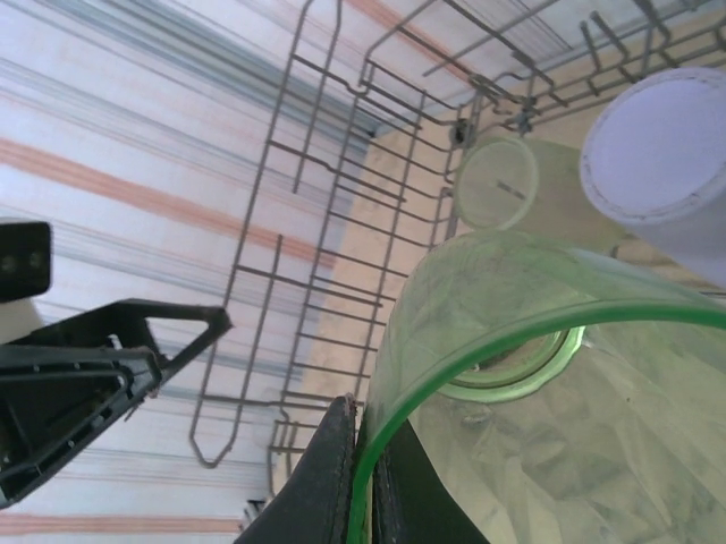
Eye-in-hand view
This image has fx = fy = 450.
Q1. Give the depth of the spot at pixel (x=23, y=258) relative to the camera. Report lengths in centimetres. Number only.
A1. 23

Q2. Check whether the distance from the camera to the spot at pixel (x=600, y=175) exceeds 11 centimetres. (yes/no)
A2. Yes.

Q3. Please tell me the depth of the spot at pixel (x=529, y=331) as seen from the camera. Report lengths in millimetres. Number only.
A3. 69

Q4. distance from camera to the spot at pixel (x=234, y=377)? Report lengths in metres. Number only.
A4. 0.80

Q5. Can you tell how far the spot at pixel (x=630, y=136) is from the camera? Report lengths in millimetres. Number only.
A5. 176

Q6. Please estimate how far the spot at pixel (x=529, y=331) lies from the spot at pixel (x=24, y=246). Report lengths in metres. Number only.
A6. 0.26

